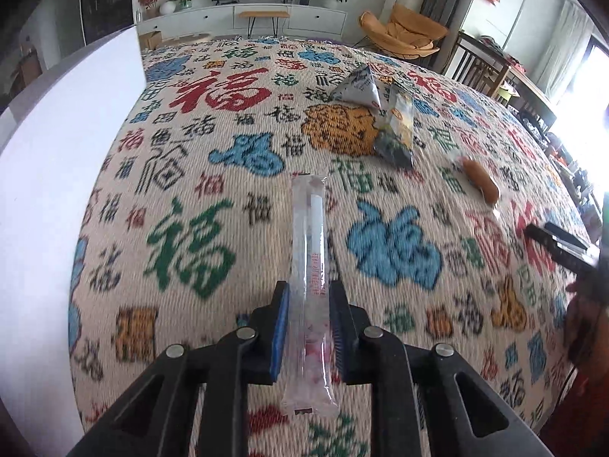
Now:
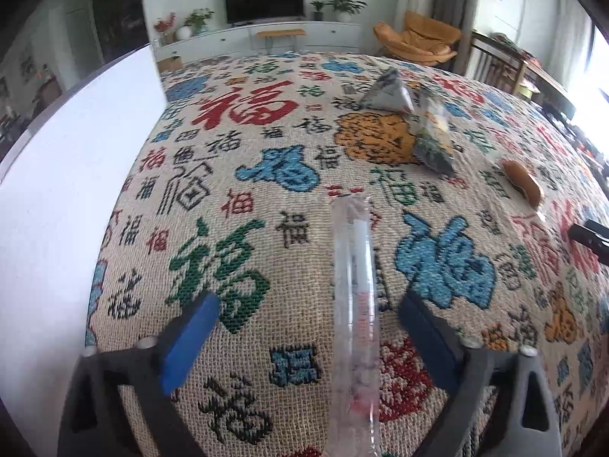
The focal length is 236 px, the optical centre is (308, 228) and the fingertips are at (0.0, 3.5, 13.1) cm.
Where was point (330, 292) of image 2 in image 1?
[288, 266]
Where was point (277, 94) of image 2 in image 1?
[252, 81]
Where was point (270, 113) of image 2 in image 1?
[245, 99]
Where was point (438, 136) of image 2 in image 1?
[400, 132]
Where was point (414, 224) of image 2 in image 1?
[367, 210]
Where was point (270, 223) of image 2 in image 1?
[238, 203]
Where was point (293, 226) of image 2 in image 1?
[258, 207]
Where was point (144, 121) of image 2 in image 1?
[125, 102]
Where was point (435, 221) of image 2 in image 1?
[387, 209]
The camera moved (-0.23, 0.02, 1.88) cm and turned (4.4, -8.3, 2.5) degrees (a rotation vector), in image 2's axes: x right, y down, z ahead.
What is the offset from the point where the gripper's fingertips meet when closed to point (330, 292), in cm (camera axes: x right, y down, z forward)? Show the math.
In image 1: (288, 266)
Lens distortion: small
With the camera's turn undone = (288, 266) rotated by (-4.4, 8.3, -2.5) degrees = (324, 285)
Shift in y = 285 - 292 = -7 px, too small to triangulate
Estimated depth ≈ 11.8 cm
Right of the camera = (x - centre x) · depth / focal length = (330 - 308) · 11.8 / 236 = 1.1 cm
Down from the camera = (y - centre y) · depth / focal length = (292 - 228) · 11.8 / 236 = 3.2 cm
Offset = (right, down, depth) - fingertips = (1.1, 3.2, 11.8) - (0.0, 3.5, 13.1) = (1.1, -0.3, -1.3) cm
Between the fingers? yes
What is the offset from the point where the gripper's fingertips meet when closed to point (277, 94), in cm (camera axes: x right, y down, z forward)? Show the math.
In image 1: (252, 81)
Lens distortion: too large to triangulate
Estimated depth ≈ 25.3 cm
Right of the camera ≈ -3.8 cm
Down from the camera ≈ -16.5 cm
Offset = (right, down, depth) - fingertips = (-3.8, -16.5, 25.3) - (0.0, 3.5, 13.1) = (-3.8, -20.0, 12.2) cm
Between the fingers? no
